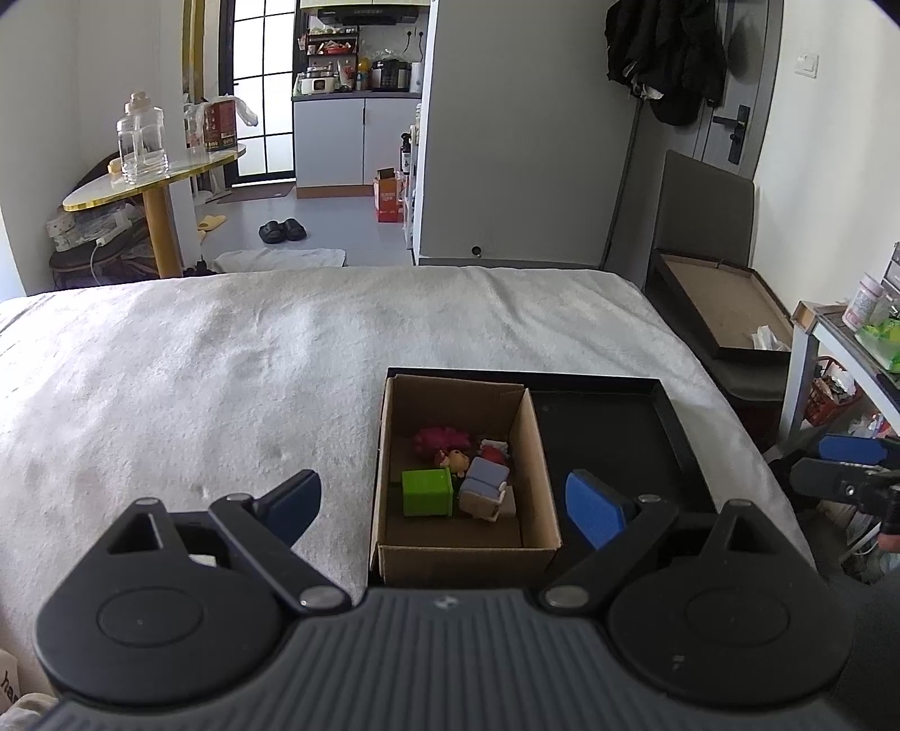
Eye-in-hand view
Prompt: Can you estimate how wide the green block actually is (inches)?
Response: 1.8 in

